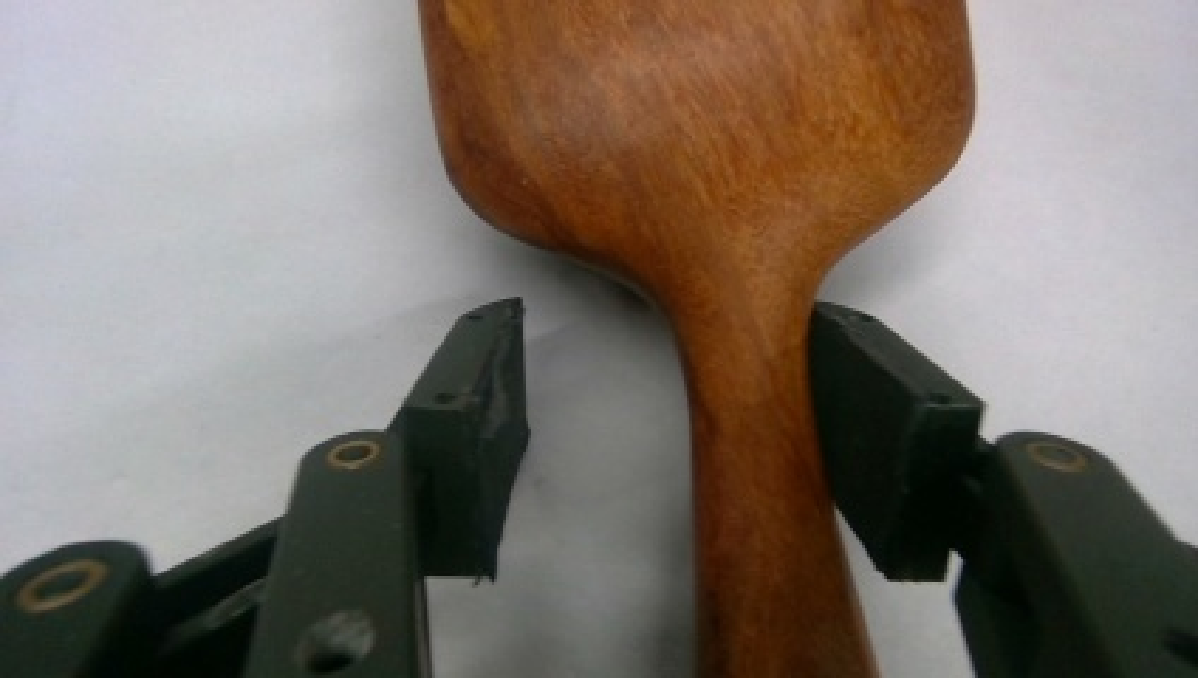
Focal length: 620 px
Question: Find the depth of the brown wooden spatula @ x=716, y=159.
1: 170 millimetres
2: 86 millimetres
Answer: 2

